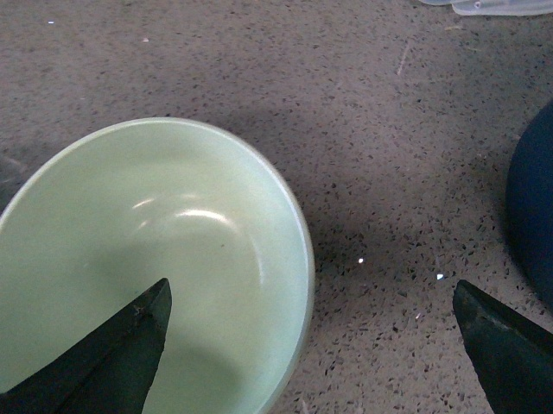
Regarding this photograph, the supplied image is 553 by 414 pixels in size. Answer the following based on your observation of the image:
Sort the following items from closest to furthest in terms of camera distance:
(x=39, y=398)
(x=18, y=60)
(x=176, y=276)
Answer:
(x=39, y=398) < (x=176, y=276) < (x=18, y=60)

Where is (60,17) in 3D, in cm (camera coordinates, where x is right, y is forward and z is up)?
(-15.2, 23.9, 13.6)

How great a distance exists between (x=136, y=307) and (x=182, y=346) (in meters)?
0.098

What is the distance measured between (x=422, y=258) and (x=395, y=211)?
0.027 m

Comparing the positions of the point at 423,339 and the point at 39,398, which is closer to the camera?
the point at 39,398

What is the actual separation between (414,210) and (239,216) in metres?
0.089

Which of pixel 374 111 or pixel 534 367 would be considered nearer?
pixel 534 367

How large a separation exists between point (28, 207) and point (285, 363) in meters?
0.119

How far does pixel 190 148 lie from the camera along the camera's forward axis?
0.147 metres

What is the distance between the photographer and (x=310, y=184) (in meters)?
0.186

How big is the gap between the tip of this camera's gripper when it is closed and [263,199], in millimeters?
50

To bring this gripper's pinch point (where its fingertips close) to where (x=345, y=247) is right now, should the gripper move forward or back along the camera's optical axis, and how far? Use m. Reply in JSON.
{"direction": "forward", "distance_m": 0.074}

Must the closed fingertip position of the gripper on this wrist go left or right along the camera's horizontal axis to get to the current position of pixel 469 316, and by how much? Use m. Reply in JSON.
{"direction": "right", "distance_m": 0.044}

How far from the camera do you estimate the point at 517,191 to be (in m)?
0.159

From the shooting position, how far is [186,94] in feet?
0.688

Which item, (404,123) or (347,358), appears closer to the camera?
(347,358)

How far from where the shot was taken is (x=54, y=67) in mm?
228

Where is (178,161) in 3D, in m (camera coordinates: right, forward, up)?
(-0.045, 0.157, 0.023)

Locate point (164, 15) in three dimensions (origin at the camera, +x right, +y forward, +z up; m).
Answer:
(-0.075, 0.228, 0.131)

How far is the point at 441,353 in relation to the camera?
0.157 meters

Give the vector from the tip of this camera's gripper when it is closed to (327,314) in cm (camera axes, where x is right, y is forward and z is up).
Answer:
(1.7, 6.7, -2.8)

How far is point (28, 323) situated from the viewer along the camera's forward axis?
14.0cm

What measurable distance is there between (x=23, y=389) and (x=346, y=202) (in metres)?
0.150

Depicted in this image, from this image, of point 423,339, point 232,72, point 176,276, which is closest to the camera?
point 423,339

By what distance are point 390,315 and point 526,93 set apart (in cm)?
14.1

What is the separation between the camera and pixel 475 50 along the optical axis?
7.64 inches

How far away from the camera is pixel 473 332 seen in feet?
0.299
